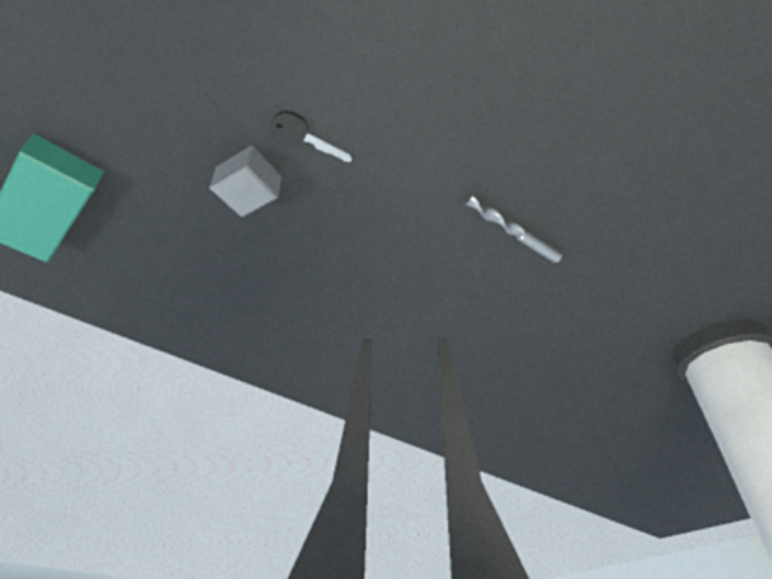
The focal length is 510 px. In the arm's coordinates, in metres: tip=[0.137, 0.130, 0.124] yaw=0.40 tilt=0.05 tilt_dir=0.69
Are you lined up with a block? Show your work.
Block: at (246, 181)
Spot straight below the gripper: (383, 18)
Gap right in the image ≈ -0.086 m
Gap up in the image ≈ -0.080 m
Image right, in the arm's axes = (cos(yaw), sin(yaw)) = (cos(0.40), sin(0.40)) = (0.921, 0.389)
Image up, in the arm's axes = (-sin(yaw), cos(yaw)) = (-0.389, 0.921)
Move = gap right · image right + gap up · image up = -0.086 · (0.921, 0.389) + (-0.080) · (-0.389, 0.921) = (-0.048, -0.107) m
New position = tip + move = (0.137, 0.130) + (-0.048, -0.107) = (0.089, 0.023) m
Length of the move = √((-0.048)² + (-0.107)²) = 0.117 m
Lined up (within 0.02 m)? 0.117 ≥ 0.02, so no
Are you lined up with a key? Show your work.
Key: at (299, 134)
Spot straight below the gripper: (383, 18)
Gap right in the image ≈ -0.054 m
Gap up in the image ≈ -0.063 m
Image right, in the arm's axes = (cos(yaw), sin(yaw)) = (cos(0.40), sin(0.40)) = (0.921, 0.389)
Image up, in the arm's axes = (-sin(yaw), cos(yaw)) = (-0.389, 0.921)
Move = gap right · image right + gap up · image up = -0.054 · (0.921, 0.389) + (-0.063) · (-0.389, 0.921) = (-0.025, -0.079) m
New position = tip + move = (0.137, 0.130) + (-0.025, -0.079) = (0.112, 0.051) m
Length of the move = √((-0.025)² + (-0.079)²) = 0.083 m
Lined up (within 0.02 m)? 0.083 ≥ 0.02, so no
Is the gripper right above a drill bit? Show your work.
Drill bit: at (516, 231)
Spot straight below the gripper: (383, 18)
Gap right in the image ≈ 0.090 m
Gap up in the image ≈ -0.147 m
Image right, in the arm's axes = (cos(yaw), sin(yaw)) = (cos(0.40), sin(0.40)) = (0.921, 0.389)
Image up, in the arm's axes = (-sin(yaw), cos(yaw)) = (-0.389, 0.921)
Move = gap right · image right + gap up · image up = 0.090 · (0.921, 0.389) + (-0.147) · (-0.389, 0.921) = (0.140, -0.100) m
New position = tip + move = (0.137, 0.130) + (0.140, -0.100) = (0.277, 0.030) m
Length of the move = √(0.140² + (-0.100)²) = 0.172 m
Lined up (within 0.02 m)? 0.172 ≥ 0.02, so no
